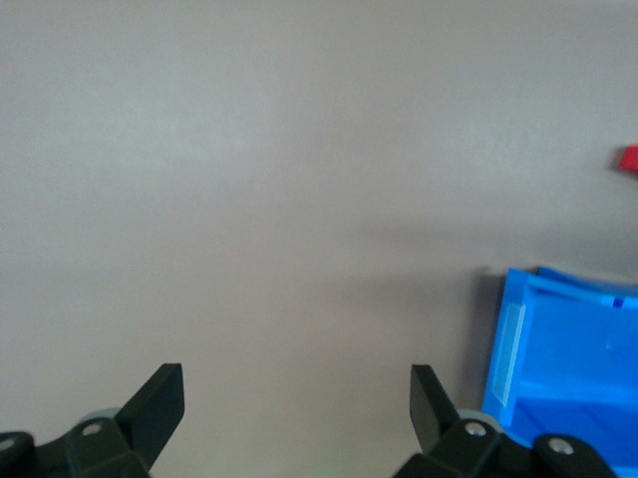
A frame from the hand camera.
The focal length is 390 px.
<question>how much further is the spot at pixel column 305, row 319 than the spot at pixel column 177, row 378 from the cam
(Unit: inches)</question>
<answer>17.9</answer>
